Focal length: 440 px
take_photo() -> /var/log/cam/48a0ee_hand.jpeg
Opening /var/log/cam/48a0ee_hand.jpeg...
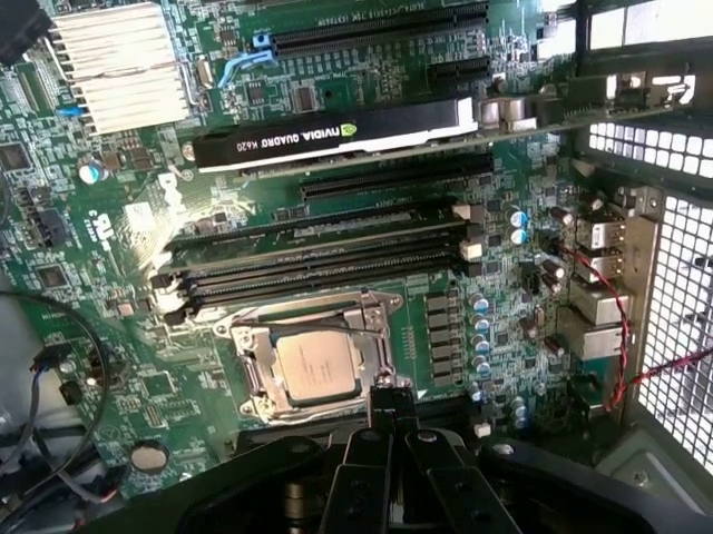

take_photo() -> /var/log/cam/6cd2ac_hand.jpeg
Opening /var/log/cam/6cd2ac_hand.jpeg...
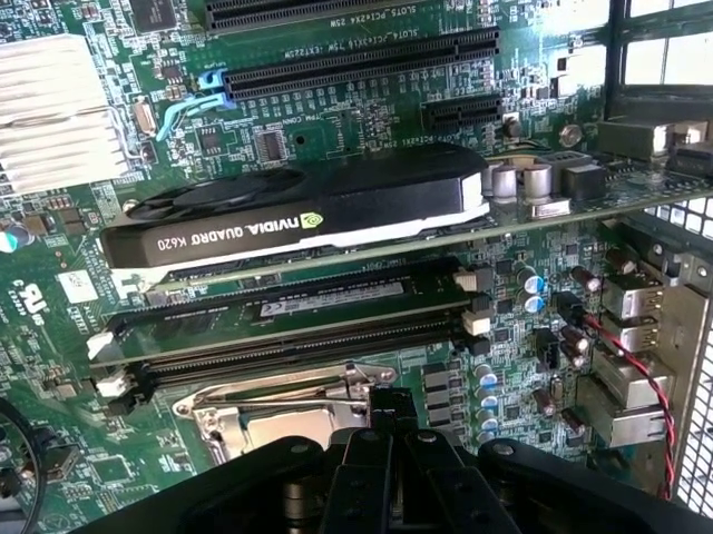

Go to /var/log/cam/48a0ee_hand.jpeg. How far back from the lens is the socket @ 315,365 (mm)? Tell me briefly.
Its depth is about 239 millimeters.
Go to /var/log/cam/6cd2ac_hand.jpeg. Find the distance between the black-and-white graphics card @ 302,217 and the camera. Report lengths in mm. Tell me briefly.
About 94 millimeters.
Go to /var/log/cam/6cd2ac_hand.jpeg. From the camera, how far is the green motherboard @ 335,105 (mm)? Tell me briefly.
The green motherboard @ 335,105 sits about 152 millimeters away.
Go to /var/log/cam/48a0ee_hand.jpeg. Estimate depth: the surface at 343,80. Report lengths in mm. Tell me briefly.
190 millimeters.
